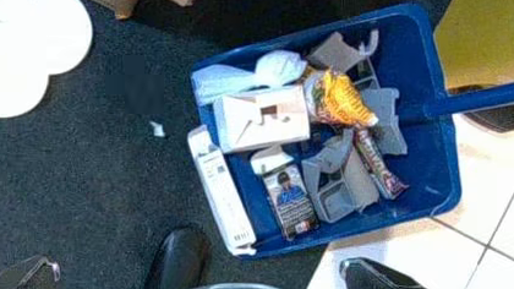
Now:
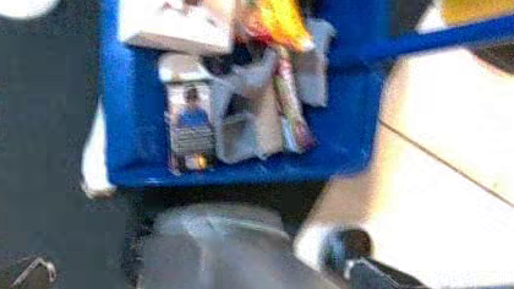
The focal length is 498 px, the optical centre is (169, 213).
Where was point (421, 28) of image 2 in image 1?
hidden
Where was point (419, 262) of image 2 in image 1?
out of view
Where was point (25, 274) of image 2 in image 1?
on the gripper
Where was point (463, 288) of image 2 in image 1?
out of view
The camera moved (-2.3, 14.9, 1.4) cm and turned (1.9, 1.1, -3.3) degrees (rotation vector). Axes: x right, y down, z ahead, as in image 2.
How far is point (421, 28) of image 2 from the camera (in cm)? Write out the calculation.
In image 1: hidden, so can't triangulate
Depth ≈ 70.7 cm
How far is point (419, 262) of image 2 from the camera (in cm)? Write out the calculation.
In image 1: out of view, so can't triangulate
Depth ≈ 73.1 cm
